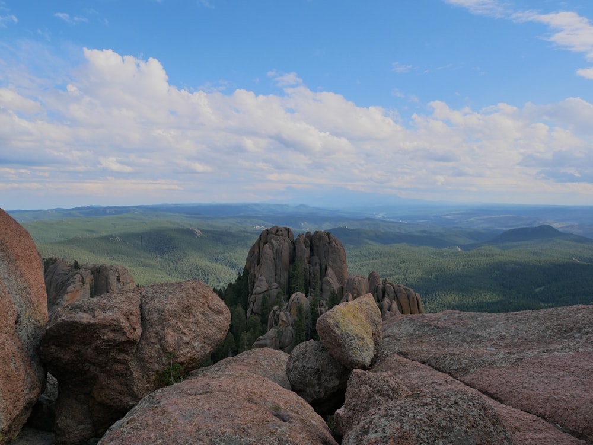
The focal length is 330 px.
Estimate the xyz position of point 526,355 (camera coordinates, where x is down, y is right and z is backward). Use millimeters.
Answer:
(6113, 10576, -15016)

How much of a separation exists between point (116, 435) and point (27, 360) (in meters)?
6.03

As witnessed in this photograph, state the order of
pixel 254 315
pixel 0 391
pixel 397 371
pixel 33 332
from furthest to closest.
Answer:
pixel 254 315
pixel 397 371
pixel 33 332
pixel 0 391

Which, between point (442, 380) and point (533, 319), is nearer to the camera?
point (442, 380)

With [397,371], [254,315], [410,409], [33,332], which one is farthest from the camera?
[254,315]

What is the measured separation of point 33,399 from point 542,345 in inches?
886

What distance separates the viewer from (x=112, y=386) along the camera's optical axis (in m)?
14.0

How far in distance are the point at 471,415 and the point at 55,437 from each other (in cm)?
1573

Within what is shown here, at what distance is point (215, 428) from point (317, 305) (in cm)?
6718

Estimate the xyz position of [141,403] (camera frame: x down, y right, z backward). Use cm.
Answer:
(645, -551, -1160)

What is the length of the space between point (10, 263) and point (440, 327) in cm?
2287

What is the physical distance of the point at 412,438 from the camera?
24.9 feet

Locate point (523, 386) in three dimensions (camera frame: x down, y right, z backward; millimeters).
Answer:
(6208, 8626, -12375)

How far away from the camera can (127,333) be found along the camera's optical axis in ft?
45.0

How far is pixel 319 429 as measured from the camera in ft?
36.2

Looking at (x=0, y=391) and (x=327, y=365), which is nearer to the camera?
(x=0, y=391)

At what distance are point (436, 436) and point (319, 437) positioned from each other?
13.4ft

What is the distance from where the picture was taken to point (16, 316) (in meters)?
12.7

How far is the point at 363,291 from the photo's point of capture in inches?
2995

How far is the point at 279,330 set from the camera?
63969mm

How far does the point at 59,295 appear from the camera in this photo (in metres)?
73.0

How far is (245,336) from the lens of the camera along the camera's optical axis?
211 feet

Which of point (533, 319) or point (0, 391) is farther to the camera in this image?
point (533, 319)
